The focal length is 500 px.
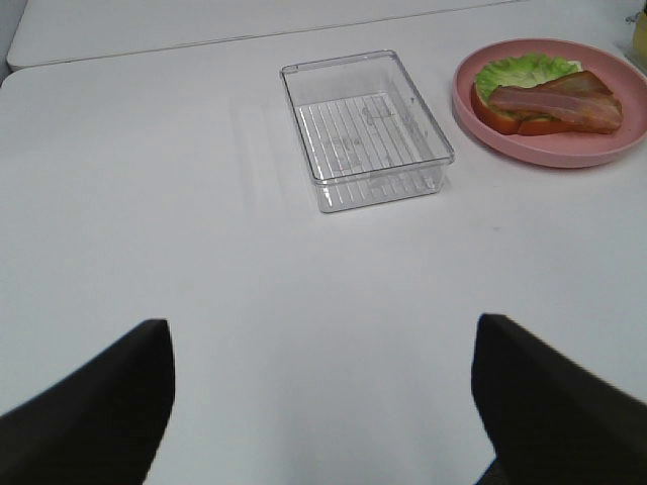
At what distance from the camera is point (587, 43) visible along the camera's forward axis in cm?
65.6

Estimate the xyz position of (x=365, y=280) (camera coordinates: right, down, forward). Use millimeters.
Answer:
(37, 51, 424)

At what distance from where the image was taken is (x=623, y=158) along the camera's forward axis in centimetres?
51.4

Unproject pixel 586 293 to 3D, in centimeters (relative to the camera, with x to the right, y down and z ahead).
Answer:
(21.6, 6.0, 41.0)

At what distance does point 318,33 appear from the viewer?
0.690 meters

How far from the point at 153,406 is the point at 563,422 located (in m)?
0.079

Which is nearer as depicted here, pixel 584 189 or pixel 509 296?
pixel 509 296

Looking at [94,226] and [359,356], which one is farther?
[94,226]

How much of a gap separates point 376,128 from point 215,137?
0.178 metres

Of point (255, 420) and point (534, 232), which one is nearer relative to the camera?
point (255, 420)

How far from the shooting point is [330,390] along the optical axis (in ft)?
1.187

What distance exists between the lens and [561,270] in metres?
0.426

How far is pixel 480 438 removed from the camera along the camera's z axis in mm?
338

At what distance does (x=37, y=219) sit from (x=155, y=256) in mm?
129

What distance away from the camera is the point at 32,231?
46.9cm

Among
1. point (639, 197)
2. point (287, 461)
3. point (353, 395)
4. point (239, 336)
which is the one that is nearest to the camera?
point (287, 461)

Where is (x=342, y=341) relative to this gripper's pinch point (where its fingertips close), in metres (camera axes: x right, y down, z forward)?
(0.016, 0.062, 0.266)

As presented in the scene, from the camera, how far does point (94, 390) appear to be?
85mm

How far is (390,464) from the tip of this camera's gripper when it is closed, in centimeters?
24.8

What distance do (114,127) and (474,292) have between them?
1.392 ft

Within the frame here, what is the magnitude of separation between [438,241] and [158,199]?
0.893 ft

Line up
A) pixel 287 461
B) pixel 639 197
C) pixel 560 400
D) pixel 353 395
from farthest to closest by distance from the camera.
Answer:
pixel 639 197
pixel 353 395
pixel 287 461
pixel 560 400

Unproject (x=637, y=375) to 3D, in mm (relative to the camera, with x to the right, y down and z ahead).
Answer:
(228, 112, 364)

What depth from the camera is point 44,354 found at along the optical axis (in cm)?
38.7

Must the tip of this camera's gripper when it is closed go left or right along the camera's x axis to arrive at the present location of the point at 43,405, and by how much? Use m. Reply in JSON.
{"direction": "left", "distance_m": 0.044}

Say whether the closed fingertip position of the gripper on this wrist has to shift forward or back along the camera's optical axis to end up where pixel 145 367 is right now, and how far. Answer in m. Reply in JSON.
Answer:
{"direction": "back", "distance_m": 0.019}

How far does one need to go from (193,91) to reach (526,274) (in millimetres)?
428
